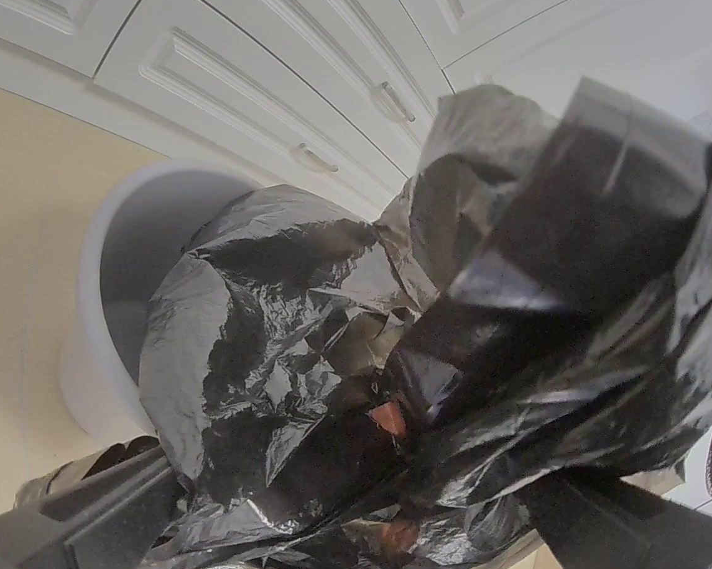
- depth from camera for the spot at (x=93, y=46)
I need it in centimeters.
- 27.8 cm
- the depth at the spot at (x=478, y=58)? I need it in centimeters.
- 46.6 cm
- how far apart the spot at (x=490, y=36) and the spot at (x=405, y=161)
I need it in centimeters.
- 30.7 cm
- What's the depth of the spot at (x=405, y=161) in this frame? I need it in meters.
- 0.679 m
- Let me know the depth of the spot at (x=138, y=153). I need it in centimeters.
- 44.6 cm
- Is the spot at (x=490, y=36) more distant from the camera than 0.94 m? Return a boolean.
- False
